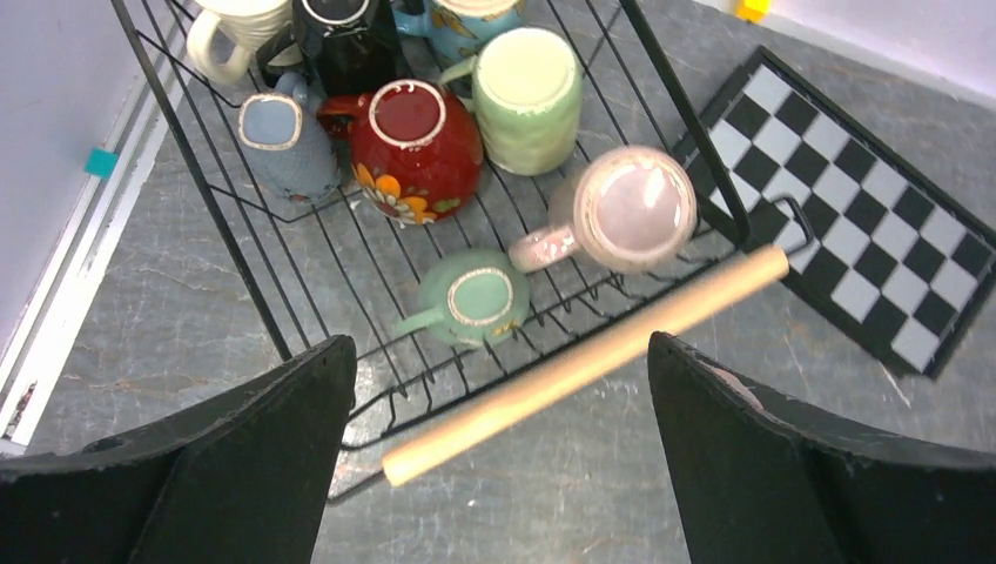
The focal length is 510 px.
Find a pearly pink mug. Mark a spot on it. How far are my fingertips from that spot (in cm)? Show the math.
Where the fingertips would meet: pixel (499, 347), depth: about 14.9 cm
Pearly pink mug: pixel (624, 210), depth: about 33.2 cm
Ahead = object depth - fingertip depth = 33.2 - 14.9 = 18.3 cm
Right of the fingertips: about 7.9 cm
Down from the fingertips: about -6.6 cm
Straight-line distance = sqrt(ahead^2 + right^2 + down^2) = sqrt(18.3^2 + 7.9^2 + (-6.6)^2) = 21.0 cm
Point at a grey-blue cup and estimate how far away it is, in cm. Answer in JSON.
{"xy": [284, 141], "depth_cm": 35.3}
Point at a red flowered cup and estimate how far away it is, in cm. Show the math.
Location: (412, 135)
Edges: (378, 91), (454, 212)
Span in pixels = sqrt((454 - 378)^2 + (212 - 91)^2) = 143 px
Physical span: about 10.9 cm
Distance from the camera = focal length * physical span / span in pixels = 510 * 10.9 / 143 = 38.9 cm
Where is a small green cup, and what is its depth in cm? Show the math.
Location: (475, 288)
Edges: (462, 252), (462, 344)
Span in pixels = 344 - 252 = 92 px
Physical span: about 7.3 cm
Distance from the camera = focal length * physical span / span in pixels = 510 * 7.3 / 92 = 40.5 cm
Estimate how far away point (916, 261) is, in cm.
46.8
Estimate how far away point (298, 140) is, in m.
0.36
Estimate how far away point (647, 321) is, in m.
0.28
